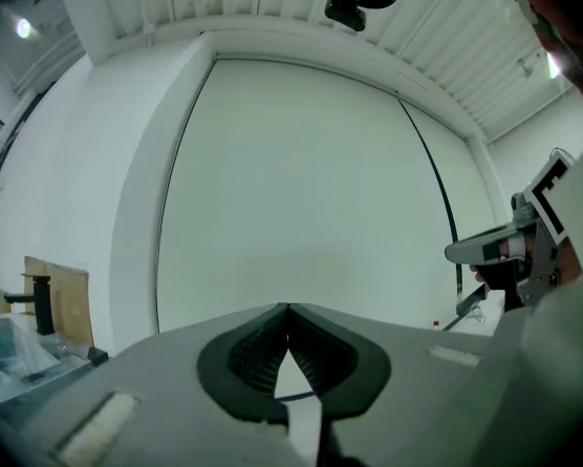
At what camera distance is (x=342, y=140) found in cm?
76.5

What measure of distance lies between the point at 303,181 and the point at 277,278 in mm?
416

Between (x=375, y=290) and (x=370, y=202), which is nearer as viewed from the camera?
(x=375, y=290)

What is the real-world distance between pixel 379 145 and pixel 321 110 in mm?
412

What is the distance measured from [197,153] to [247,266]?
0.532 metres

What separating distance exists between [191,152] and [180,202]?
9.43 inches

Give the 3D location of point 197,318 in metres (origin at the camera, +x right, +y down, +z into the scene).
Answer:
(-0.326, 0.303, 0.467)

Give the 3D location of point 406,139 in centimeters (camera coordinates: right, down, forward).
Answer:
(87.9, -70.4, 93.9)

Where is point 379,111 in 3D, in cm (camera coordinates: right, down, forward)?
(68.2, -92.1, 93.6)

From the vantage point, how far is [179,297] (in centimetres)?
46.6

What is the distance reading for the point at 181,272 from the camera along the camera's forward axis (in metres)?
0.486

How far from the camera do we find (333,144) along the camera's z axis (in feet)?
2.439

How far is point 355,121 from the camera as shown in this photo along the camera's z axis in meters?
0.835

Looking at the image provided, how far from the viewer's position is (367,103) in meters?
0.928

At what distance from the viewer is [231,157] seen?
608 millimetres

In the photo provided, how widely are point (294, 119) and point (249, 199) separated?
0.529 m

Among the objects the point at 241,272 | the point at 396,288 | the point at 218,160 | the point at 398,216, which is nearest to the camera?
the point at 241,272

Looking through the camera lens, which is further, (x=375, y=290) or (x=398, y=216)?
(x=398, y=216)

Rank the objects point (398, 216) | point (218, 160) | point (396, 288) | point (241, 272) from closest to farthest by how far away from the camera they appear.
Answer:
point (241, 272)
point (218, 160)
point (396, 288)
point (398, 216)

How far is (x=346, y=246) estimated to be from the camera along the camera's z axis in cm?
64.5

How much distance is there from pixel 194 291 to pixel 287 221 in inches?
16.86

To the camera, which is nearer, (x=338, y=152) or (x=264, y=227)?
(x=264, y=227)

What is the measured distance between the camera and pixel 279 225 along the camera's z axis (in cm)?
59.7
